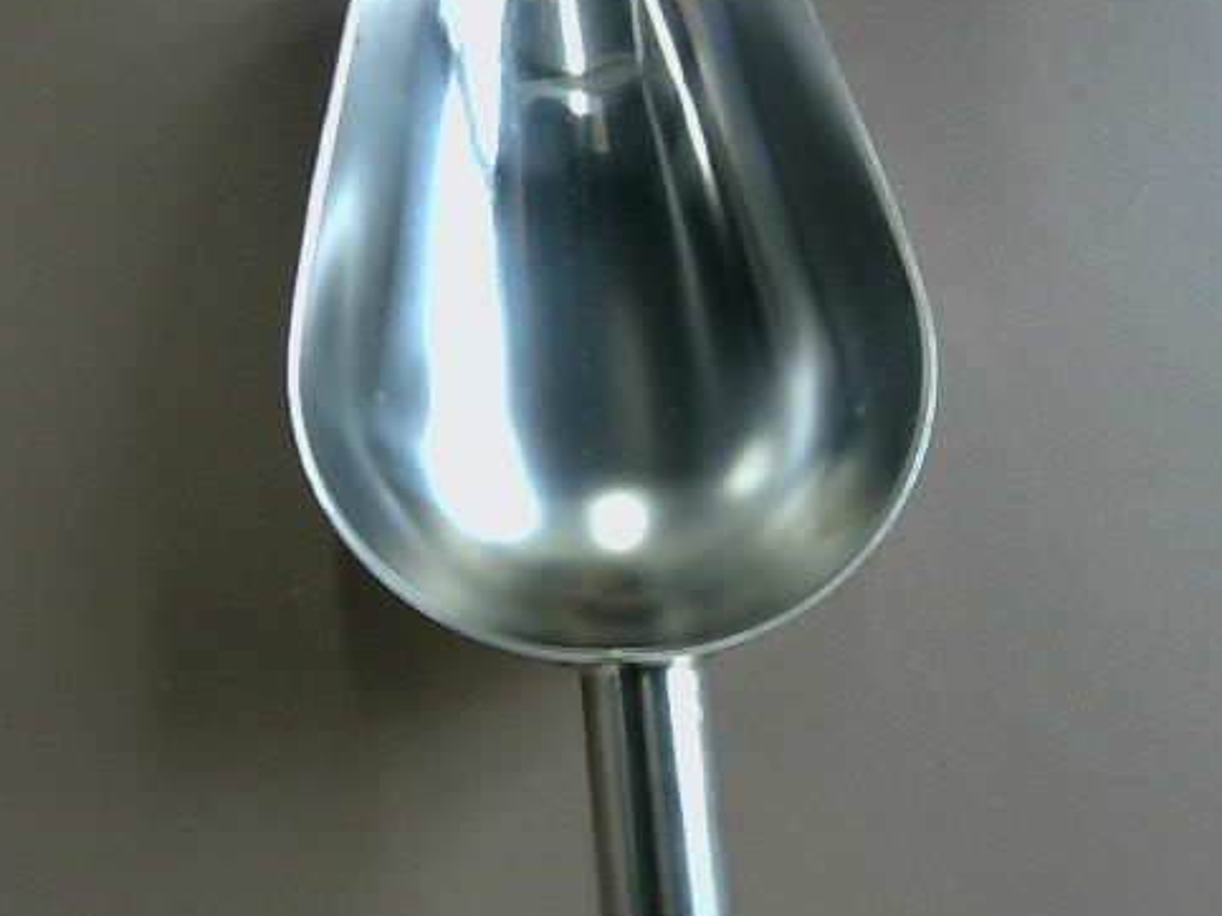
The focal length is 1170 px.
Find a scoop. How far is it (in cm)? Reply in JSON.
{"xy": [557, 130], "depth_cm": 20.8}
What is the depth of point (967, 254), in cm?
22.4
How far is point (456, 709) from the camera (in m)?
0.21
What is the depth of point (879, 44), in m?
0.23
